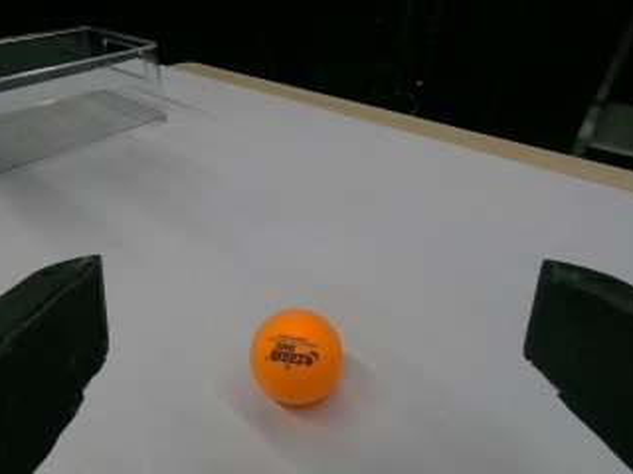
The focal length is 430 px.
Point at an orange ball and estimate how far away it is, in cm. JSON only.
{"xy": [295, 348], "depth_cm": 16.9}
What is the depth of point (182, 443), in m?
0.18
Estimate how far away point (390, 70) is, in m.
1.56
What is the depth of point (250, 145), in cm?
41.8
